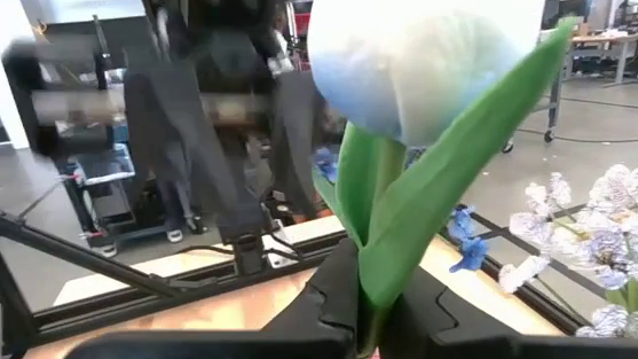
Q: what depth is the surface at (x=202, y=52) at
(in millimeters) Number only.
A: 191
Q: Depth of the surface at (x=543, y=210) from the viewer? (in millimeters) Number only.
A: 204
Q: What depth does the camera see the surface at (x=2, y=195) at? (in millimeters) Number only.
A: 3716
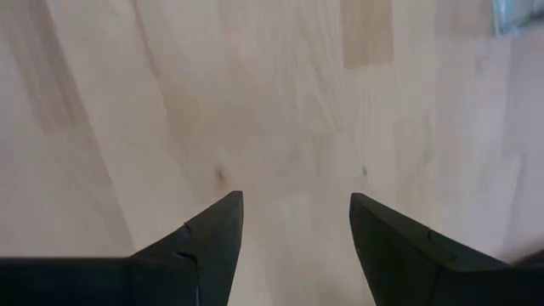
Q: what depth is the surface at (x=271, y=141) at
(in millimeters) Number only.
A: 219
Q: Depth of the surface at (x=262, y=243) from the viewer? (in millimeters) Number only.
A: 239
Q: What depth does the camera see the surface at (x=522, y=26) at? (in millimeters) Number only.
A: 279
